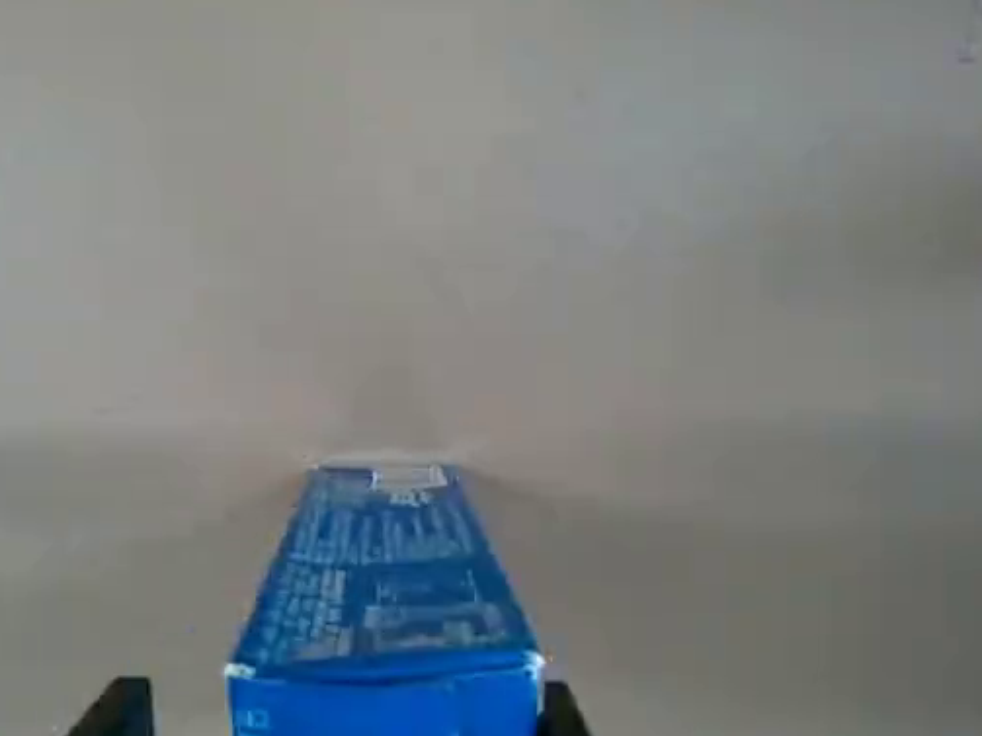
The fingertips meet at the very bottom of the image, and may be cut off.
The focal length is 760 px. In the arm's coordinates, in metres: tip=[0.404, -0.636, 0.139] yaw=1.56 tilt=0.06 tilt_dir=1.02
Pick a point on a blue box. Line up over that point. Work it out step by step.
Blue box: pixel (383, 674)
Where the gripper would land: (343, 701)
Error right in the image ≈ 0.008 m
Error up in the image ≈ 0.021 m
Image right, in the arm's axes = (cos(yaw), sin(yaw)) = (cos(1.56), sin(1.56)) = (0.011, 1.000)
Image up, in the arm's axes = (-sin(yaw), cos(yaw)) = (-1.000, 0.011)
Move = error right × image right + error up × image up = 0.008 × (0.011, 1.000) + 0.021 × (-1.000, 0.011) = (-0.021, 0.008) m
Target = tip + move = (0.404, -0.636) + (-0.021, 0.008) = (0.383, -0.628) m
Distance to move = √((-0.021)² + 0.008²) = 0.022 m
Lined up before the move (within 0.02 m)? 0.022 ≥ 0.02, so no
